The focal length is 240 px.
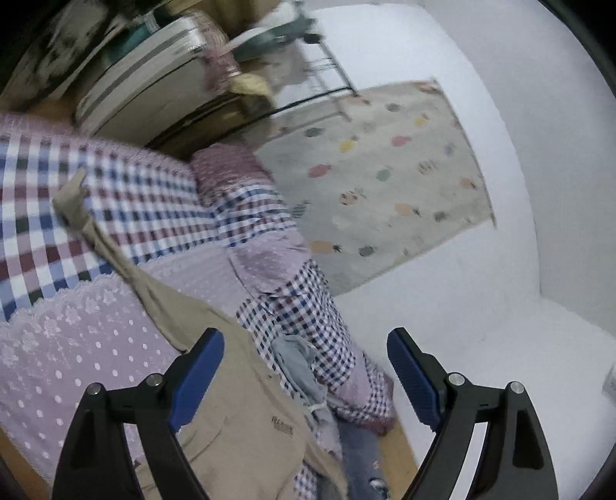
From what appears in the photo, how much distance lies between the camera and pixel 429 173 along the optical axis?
4.517 ft

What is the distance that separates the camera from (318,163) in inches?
54.15

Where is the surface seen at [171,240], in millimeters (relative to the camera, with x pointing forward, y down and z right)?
(536, -70, -340)

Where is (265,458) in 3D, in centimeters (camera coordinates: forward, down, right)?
(43.4, 46.7, -9.5)

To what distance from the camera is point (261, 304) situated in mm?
969

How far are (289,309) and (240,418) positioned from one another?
1.991 ft

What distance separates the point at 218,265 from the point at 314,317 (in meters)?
0.52

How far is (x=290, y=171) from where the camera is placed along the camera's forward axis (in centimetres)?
138.8

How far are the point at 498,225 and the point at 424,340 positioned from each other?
114.9 centimetres

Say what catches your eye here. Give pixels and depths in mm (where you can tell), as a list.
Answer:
- crumpled pale blue garment (300, 365): 936 mm
- khaki garment (246, 415): 488 mm
- bed (77, 369)

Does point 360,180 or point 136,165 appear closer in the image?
point 136,165

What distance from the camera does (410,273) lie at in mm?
1533

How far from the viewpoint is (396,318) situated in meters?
1.61

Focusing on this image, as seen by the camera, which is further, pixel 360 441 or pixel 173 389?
pixel 360 441

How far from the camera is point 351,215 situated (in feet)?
4.75

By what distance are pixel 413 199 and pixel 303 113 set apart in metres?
0.92

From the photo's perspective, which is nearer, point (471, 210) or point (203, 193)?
point (203, 193)

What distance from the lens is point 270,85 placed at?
113.9 centimetres
